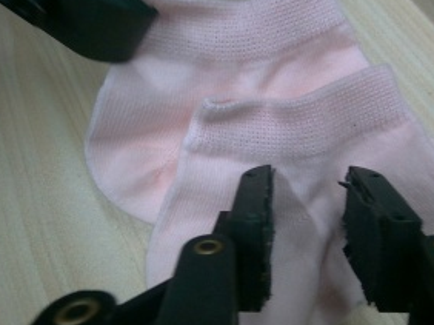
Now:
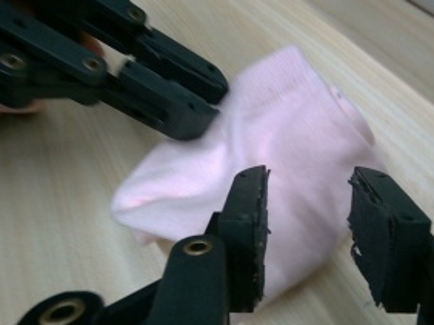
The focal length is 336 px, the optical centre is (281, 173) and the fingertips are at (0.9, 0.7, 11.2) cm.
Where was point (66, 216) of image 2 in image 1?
[21, 168]
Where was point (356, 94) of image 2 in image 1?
[393, 51]
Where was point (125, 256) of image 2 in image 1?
[100, 227]
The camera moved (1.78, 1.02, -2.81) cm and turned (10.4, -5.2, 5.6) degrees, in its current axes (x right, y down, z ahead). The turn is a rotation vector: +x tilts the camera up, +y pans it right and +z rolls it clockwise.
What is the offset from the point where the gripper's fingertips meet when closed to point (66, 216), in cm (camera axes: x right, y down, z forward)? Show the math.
In image 1: (21, 168)
Lens distortion: small
With the camera's turn undone = (21, 168) rotated by (-10.4, 5.2, -5.6) degrees = (66, 251)
Disparity in y = 251 - 216 = 35 px
Pixels from centre = 251 - 173 = 78 px
Depth = (focal length * move down - pixels from centre * move ahead) / disparity = (336 * 1.02 - 78 * (-2.81)) / 35 = (342.72 - (-219.18)) / 35 = 561.9 / 35 = 16.1 cm
Right of the camera = (x - centre x) * depth / focal length = (66 - 281) * 16.1 / 336 = -10.3 cm
Down from the camera = (y - centre y) * depth / focal length = (216 - 173) * 16.1 / 336 = 2.1 cm
From the fingertips = (right, down, depth) - fingertips = (-10.3, 2.1, 16.1) - (0.9, 0.7, 11.2) = (-11.2, 1.4, 4.9) cm
Between the fingers? no
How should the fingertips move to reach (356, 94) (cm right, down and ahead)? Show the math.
In image 1: (393, 51)
Lens distortion: small
With the camera's turn undone = (393, 51) rotated by (-10.4, 5.2, -5.6) degrees = (412, 102)
Disparity in x = 412 - 356 = 56 px
Pixels from centre = 412 - 281 = 131 px
Depth = (focal length * move right - pixels from centre * move ahead) / disparity = (336 * 1.78 - 131 * (-2.81)) / 56 = (598.08 - (-368.11)) / 56 = 966.19 / 56 = 17.3 cm
Right of the camera = (x - centre x) * depth / focal length = (356 - 281) * 17.3 / 336 = 3.9 cm
Down from the camera = (y - centre y) * depth / focal length = (94 - 173) * 17.3 / 336 = -4.1 cm
From the fingertips = (right, down, depth) - fingertips = (3.9, -4.1, 17.3) - (0.9, 0.7, 11.2) = (3.0, -4.8, 6.1) cm
Between the fingers? no
